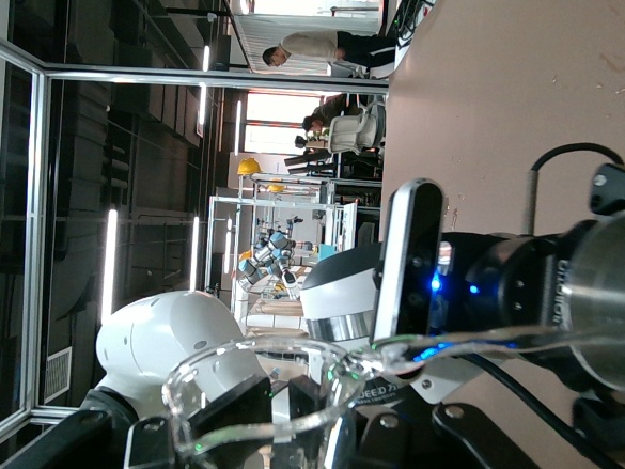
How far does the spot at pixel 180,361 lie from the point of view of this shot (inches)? 17.1
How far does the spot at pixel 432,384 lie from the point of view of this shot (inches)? 8.9
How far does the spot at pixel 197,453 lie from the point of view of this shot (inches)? 3.7
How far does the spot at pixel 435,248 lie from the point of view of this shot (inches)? 7.0
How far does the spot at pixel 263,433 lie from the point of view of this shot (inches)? 4.0
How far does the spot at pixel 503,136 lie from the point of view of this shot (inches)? 20.5
